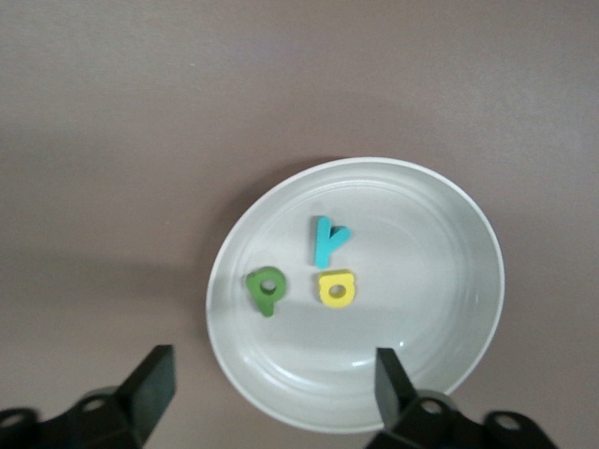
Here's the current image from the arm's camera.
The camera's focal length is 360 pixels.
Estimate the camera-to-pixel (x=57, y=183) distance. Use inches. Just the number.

8.8

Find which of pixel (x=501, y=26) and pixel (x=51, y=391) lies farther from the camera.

pixel (x=51, y=391)

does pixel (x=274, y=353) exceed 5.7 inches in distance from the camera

Yes

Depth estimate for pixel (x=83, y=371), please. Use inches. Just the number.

10.2

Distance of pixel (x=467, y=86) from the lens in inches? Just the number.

9.2

